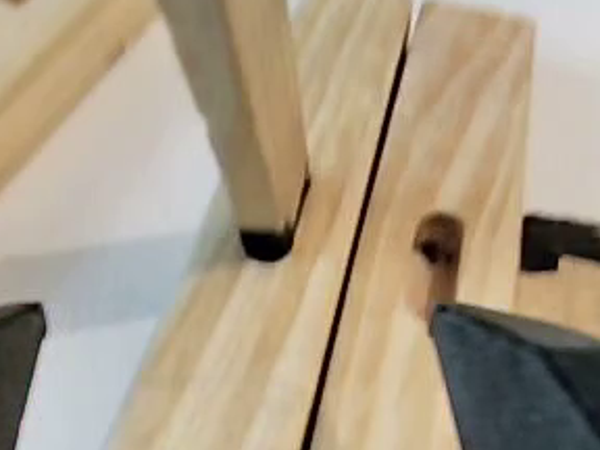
Input: When you look at this picture and think about how far things are from the camera, which would you say is nearer, the surface at <430, 186> or the surface at <444, 321>?
Output: the surface at <444, 321>
Input: I'd like the distance from the camera to the surface at <23, 215>. (Unit: cm) A rough figure will do. Write numbers in words.
Output: seventeen centimetres
Input: What is the depth value of the surface at <9, 103>? (Unit: cm) A rough figure will do. Write numbers in words.
Output: sixteen centimetres
Input: Distance of the surface at <17, 103> from the lens? (Unit: cm) A rough figure will do. Write numbers in words.
Output: seventeen centimetres
